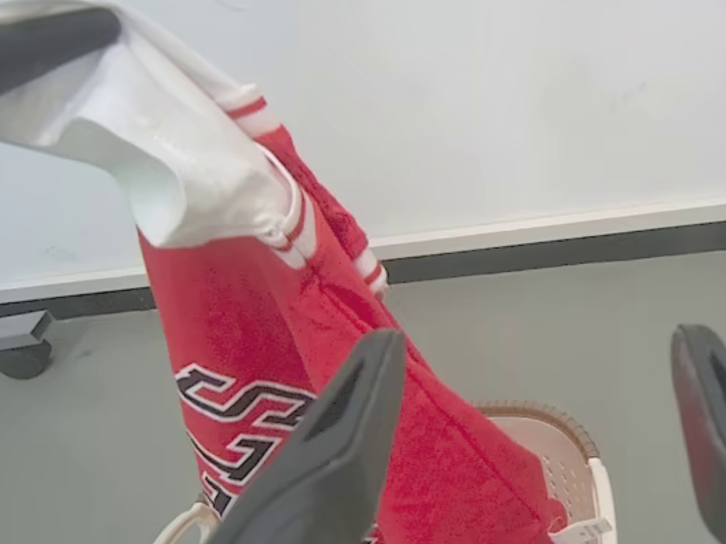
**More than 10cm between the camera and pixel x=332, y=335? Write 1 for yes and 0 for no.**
1

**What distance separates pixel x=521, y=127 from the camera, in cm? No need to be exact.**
Around 67cm.

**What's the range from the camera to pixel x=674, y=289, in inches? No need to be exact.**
Around 26in.

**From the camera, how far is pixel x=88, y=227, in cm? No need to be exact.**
Around 94cm.

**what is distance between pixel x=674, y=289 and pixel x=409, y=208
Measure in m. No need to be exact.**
Around 0.31m.

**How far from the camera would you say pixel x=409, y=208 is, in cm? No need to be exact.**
Around 78cm.

